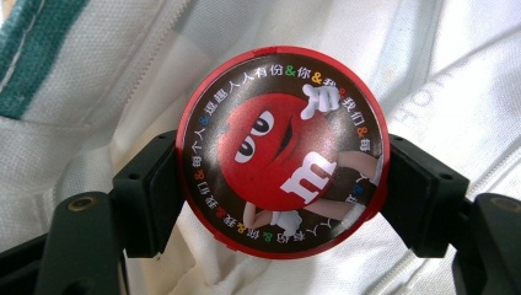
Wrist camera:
How wide does the hand have to open to take the round red candy tin @ (283,141)? Give it in centimetres.
around 5.8 cm
